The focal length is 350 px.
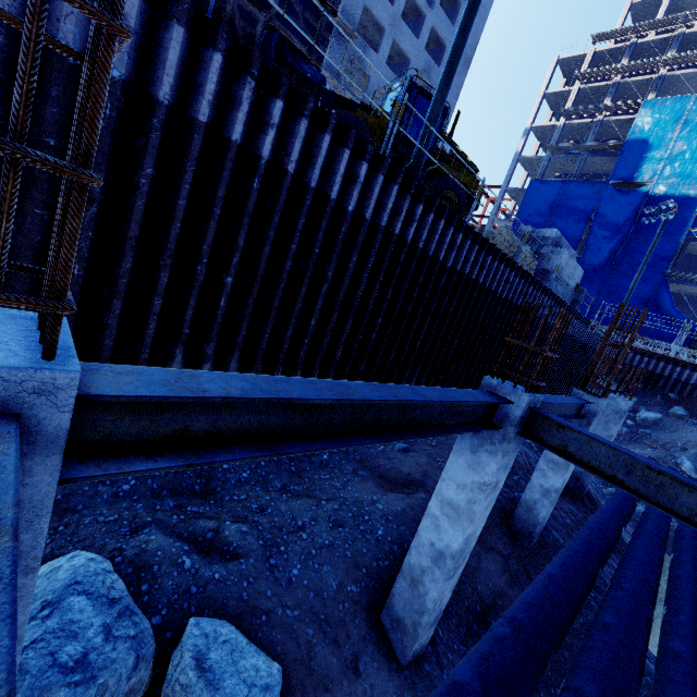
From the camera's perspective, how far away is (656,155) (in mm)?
33625

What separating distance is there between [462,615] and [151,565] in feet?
18.6

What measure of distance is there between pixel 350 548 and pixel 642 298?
39780 mm

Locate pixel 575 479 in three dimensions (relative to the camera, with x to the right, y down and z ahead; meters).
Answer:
(7.90, 4.57, 12.12)

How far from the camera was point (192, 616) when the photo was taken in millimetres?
3959

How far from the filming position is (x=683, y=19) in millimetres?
34094

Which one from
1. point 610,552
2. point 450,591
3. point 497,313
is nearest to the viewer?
point 450,591

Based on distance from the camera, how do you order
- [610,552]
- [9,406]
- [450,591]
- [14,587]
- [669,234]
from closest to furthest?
1. [14,587]
2. [9,406]
3. [450,591]
4. [610,552]
5. [669,234]

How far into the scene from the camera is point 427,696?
4.90 meters

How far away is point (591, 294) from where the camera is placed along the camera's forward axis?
1416 inches

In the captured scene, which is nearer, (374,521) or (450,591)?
(450,591)

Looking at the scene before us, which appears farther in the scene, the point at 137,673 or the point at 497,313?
the point at 497,313

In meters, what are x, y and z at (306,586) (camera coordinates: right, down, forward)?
(-0.61, 3.47, 5.09)

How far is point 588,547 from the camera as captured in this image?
7.05 metres

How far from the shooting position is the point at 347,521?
640 centimetres

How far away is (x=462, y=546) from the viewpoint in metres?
4.70

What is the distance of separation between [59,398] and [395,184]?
300 inches

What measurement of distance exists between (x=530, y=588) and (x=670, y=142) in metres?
45.4

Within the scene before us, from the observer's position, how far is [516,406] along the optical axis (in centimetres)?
433

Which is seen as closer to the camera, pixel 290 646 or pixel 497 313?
pixel 290 646

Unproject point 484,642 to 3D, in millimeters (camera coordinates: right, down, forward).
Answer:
(1641, 3553, 4219)

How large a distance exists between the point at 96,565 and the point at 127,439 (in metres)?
2.80

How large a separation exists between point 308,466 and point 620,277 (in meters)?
40.0
